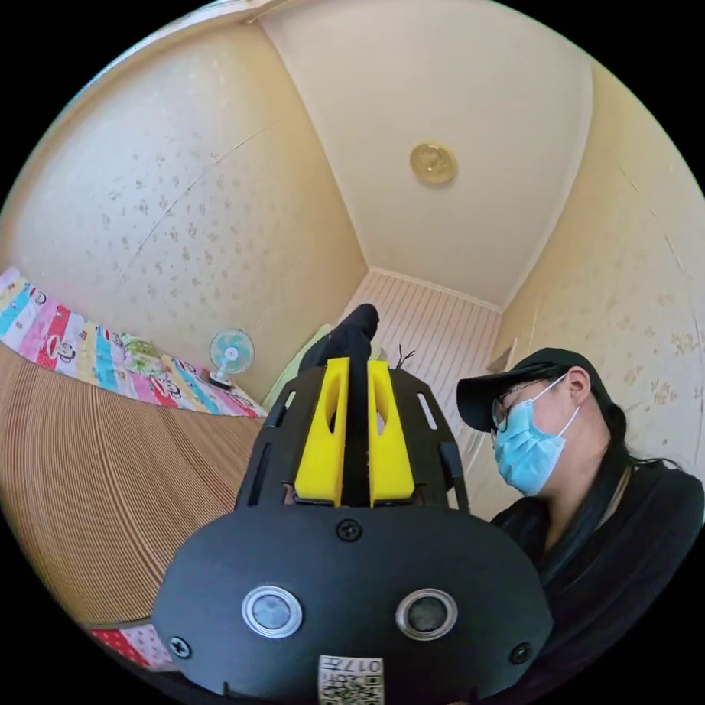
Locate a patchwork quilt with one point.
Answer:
[105,355]

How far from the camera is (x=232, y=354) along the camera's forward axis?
2060mm

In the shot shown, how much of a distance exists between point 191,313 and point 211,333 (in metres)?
0.325

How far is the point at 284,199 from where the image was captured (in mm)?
2220

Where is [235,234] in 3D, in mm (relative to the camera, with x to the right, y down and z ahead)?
(-1265, -1275, 1940)

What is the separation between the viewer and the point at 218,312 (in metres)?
2.087

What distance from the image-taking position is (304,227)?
2650 millimetres

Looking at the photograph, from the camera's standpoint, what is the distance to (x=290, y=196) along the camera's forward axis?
226.4 centimetres

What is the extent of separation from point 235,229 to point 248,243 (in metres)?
0.235

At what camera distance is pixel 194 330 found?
1.902m

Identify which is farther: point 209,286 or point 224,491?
point 209,286

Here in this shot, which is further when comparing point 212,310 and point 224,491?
point 212,310

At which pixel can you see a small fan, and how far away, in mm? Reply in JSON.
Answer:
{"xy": [232, 355], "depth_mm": 2061}

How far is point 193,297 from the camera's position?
71.09 inches

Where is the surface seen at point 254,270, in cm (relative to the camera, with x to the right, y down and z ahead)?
(-115.7, -97.0, 230.2)

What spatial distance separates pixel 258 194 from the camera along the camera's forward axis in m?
1.939

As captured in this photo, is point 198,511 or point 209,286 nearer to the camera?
point 198,511

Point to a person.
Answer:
(600, 508)

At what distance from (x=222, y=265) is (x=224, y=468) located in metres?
1.987

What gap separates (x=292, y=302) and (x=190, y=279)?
56.63 inches
